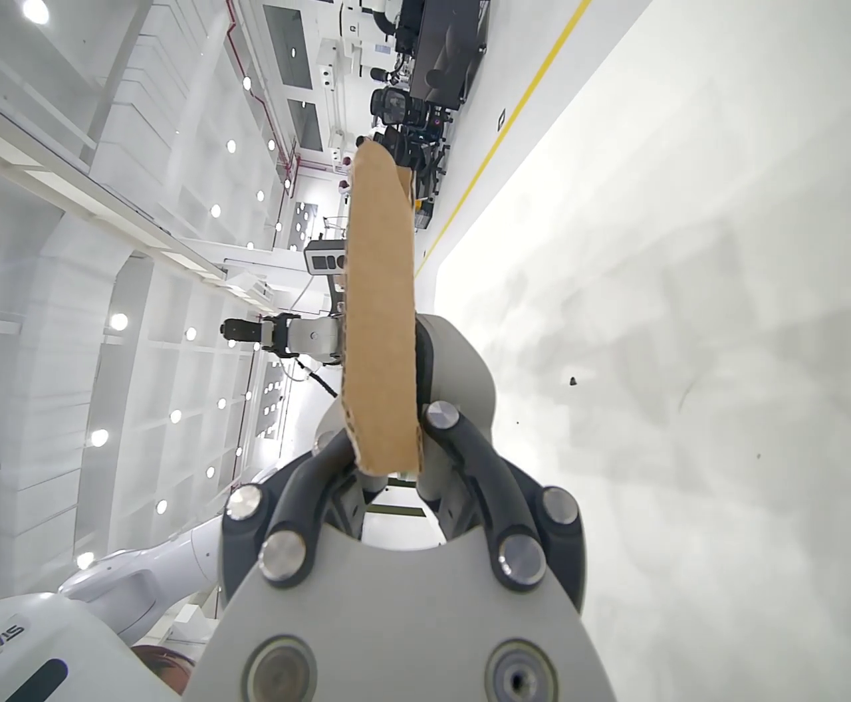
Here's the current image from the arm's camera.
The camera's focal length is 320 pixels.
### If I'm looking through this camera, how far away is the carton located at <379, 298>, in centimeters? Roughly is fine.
The camera is separated from the carton located at <379, 298> by 8 centimeters.

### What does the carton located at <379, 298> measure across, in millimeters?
The real-world width of the carton located at <379, 298> is close to 19 millimeters.

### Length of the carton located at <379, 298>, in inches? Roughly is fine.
Physically, the carton located at <379, 298> is about 4 inches in length.

